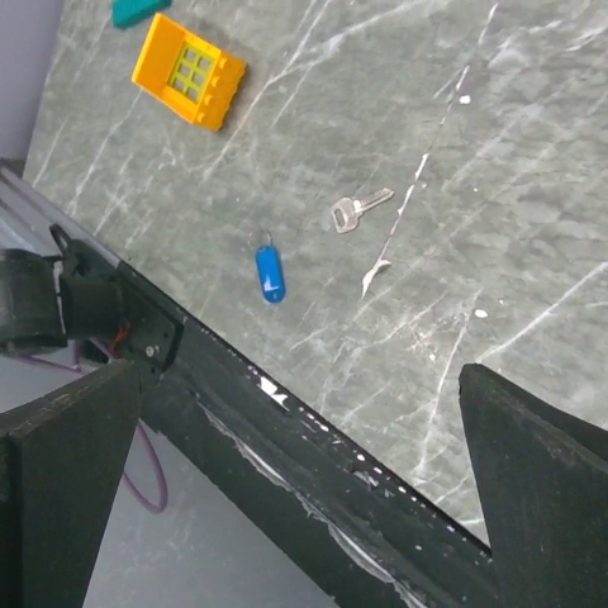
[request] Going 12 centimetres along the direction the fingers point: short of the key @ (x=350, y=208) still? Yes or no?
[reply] yes
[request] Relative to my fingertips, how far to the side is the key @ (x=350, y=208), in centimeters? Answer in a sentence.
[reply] It comes to 2.9 centimetres right.
